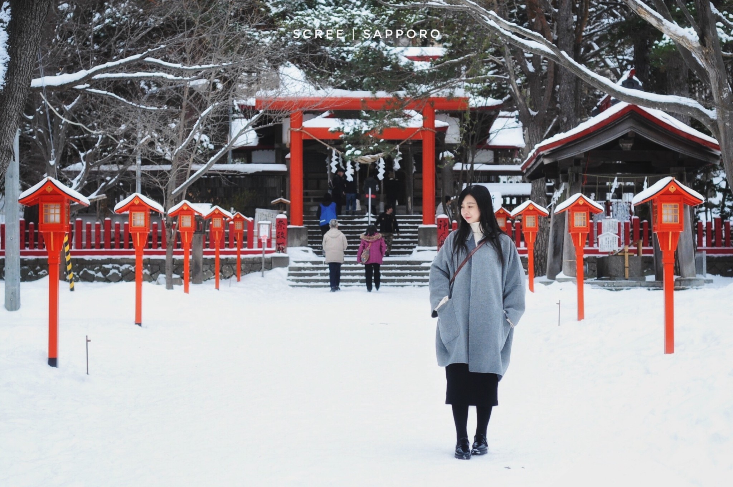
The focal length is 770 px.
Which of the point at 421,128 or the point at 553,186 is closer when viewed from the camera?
the point at 421,128

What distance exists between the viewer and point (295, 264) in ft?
63.5

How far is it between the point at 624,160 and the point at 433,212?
842 centimetres

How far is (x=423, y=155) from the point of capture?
2256cm

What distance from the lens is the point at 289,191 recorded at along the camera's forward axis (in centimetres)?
2695

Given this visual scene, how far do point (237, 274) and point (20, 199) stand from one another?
33.9 ft

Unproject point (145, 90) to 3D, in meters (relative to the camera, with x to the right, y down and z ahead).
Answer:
(-5.46, -3.80, 19.14)

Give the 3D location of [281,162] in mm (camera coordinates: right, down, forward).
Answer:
(-3025, -2885, 27391)

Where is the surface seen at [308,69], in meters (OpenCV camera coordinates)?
(-1.47, -4.39, 19.53)

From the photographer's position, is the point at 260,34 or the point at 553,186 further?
the point at 553,186

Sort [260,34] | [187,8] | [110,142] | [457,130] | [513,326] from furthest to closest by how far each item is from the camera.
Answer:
[457,130]
[110,142]
[260,34]
[187,8]
[513,326]

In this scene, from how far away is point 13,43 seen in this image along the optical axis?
5461 mm

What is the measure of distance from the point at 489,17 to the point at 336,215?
1135 centimetres

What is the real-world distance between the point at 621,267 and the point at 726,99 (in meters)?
6.90

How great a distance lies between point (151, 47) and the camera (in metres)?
15.1

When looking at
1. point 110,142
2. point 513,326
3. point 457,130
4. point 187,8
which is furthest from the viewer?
point 457,130

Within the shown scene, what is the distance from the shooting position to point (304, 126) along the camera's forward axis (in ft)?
73.3

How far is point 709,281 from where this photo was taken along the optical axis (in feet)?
48.7

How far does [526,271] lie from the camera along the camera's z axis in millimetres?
18500

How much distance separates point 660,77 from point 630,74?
7.11m

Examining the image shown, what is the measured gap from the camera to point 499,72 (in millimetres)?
21328

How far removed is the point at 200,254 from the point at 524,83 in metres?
10.4

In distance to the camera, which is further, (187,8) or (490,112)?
(490,112)
